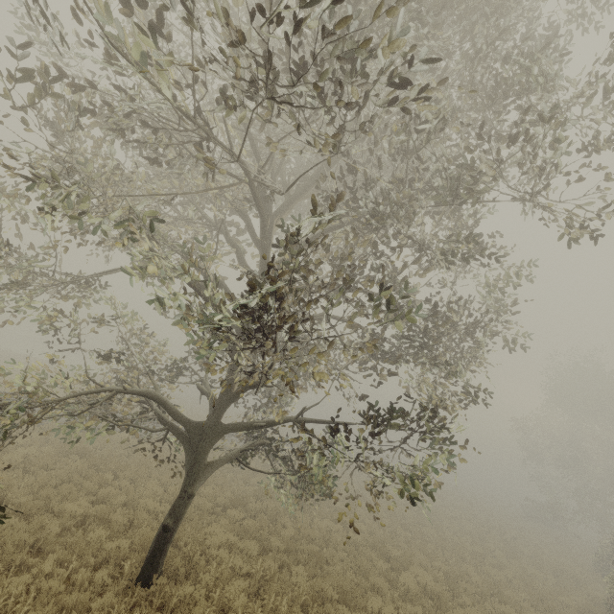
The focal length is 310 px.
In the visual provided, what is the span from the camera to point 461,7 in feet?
20.8

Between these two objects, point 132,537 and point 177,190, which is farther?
point 132,537

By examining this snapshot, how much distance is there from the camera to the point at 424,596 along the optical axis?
10.1 meters

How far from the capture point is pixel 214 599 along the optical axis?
693 cm

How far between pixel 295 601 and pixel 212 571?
7.43 feet

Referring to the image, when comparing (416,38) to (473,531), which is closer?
(416,38)

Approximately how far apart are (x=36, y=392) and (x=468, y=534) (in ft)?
78.3

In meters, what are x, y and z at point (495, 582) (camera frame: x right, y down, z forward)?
(8.46, 12.37, 13.77)

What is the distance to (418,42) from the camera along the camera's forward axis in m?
6.42

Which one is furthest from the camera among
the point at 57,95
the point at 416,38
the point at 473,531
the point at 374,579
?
the point at 473,531

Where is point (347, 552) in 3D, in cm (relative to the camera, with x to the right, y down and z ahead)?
(160, 964, 1208)

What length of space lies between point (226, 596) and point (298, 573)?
2.73m

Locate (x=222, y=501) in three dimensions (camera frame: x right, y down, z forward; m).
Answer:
(-3.68, 8.42, 13.31)

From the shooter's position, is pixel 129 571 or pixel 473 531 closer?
pixel 129 571

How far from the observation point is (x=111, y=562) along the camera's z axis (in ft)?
23.7

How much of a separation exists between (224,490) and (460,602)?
9817mm

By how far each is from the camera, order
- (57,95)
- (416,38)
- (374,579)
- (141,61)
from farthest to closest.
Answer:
(374,579)
(416,38)
(57,95)
(141,61)

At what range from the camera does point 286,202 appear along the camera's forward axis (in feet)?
30.6

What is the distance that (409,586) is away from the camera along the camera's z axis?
1042 centimetres

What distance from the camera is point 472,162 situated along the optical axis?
5.93 m

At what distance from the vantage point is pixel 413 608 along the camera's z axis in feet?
30.6
